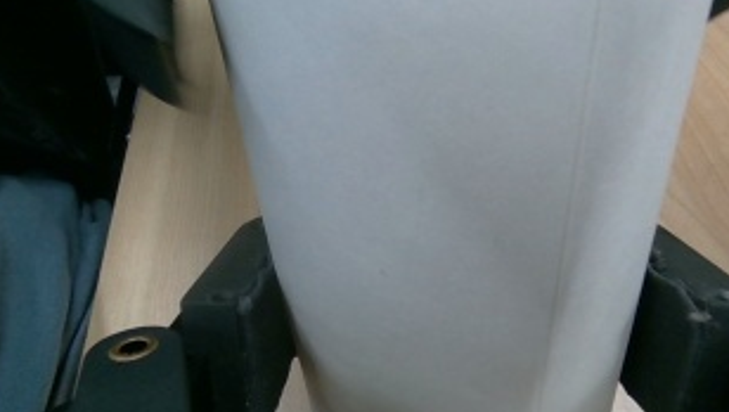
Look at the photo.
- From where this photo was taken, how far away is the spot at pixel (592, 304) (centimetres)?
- 6.3 cm
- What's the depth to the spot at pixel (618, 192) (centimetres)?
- 5.5 cm
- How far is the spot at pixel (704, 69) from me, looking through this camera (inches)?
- 9.7 in
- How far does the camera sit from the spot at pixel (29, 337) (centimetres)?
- 20.2 cm
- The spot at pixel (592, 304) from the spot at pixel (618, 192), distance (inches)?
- 0.6 in
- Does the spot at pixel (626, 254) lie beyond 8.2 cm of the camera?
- no
